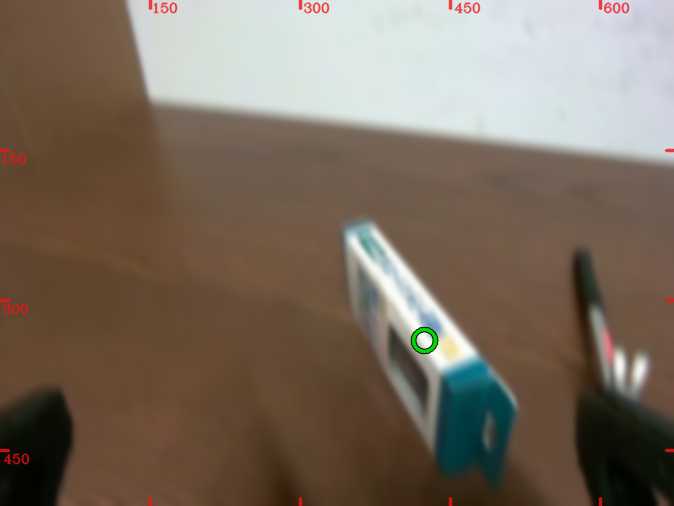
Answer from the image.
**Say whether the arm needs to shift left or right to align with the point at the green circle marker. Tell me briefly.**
Looks like right.

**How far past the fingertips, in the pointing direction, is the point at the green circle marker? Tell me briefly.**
Estimated 11.2 centimetres.

